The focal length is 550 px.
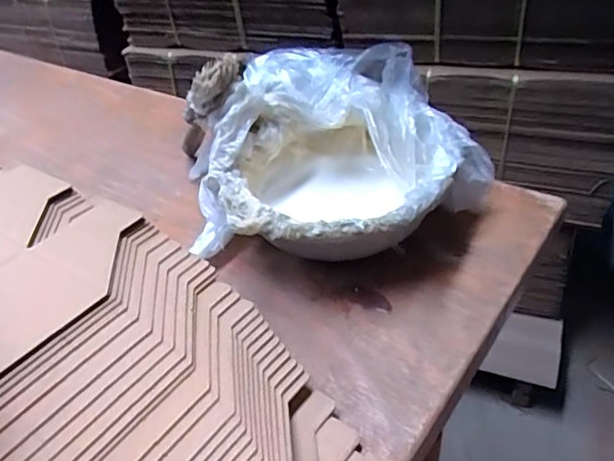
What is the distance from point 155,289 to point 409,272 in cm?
20.1

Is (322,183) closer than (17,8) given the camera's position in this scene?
Yes

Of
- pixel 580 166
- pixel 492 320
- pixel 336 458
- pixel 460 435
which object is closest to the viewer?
pixel 336 458

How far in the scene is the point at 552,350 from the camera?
1160 millimetres

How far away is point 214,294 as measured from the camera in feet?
1.28

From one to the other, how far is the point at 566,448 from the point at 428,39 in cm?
82.6

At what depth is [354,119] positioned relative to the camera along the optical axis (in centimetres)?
51.4

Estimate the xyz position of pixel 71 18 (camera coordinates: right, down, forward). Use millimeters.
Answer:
(-739, -664, 1713)

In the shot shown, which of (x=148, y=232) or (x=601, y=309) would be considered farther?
(x=601, y=309)

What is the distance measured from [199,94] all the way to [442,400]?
0.32 meters

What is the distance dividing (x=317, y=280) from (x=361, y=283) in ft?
0.12

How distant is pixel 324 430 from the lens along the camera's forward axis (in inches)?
13.20

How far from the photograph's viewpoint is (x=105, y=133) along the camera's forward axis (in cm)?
70.2

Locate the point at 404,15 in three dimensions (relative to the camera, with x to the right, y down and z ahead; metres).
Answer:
(0.171, -0.378, 0.964)

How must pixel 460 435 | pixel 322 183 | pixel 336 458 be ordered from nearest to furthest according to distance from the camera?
pixel 336 458 < pixel 322 183 < pixel 460 435

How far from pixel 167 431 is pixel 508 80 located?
0.87m

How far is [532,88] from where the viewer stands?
3.088 feet

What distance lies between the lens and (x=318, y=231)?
39.7 centimetres

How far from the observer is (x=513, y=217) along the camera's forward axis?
1.603 ft

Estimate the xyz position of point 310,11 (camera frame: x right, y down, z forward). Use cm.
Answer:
(0.6, -42.0, 105.3)

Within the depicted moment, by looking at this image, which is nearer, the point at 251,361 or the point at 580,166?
the point at 251,361

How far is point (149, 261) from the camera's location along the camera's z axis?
408 millimetres

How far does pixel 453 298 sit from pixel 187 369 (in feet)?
0.67
